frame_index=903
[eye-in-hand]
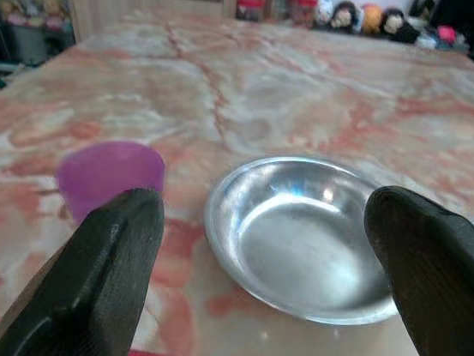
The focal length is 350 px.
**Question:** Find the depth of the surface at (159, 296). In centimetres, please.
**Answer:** 26.0

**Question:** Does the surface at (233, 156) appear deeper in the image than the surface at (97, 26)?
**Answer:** no

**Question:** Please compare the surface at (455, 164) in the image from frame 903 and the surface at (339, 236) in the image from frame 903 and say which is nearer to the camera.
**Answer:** surface at (339, 236) in the image from frame 903

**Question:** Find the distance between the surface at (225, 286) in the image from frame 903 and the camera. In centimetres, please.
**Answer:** 27.1

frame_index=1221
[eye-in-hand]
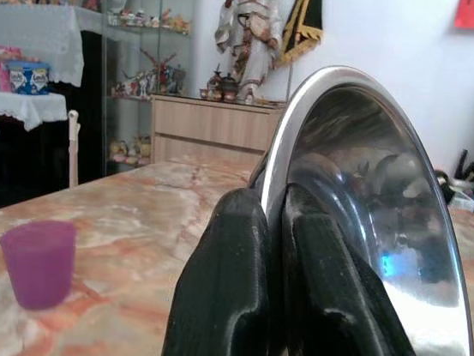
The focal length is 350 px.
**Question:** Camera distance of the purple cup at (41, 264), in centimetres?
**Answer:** 35.6

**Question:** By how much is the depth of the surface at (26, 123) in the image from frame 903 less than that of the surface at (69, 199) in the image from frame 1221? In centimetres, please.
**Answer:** 25.9

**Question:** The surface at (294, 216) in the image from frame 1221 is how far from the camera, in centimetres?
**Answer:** 7.9

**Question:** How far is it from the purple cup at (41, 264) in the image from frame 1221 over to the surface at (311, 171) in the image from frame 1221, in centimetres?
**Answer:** 31.2

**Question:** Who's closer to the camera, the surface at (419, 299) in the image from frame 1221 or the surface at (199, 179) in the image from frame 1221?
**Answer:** surface at (419, 299) in the image from frame 1221

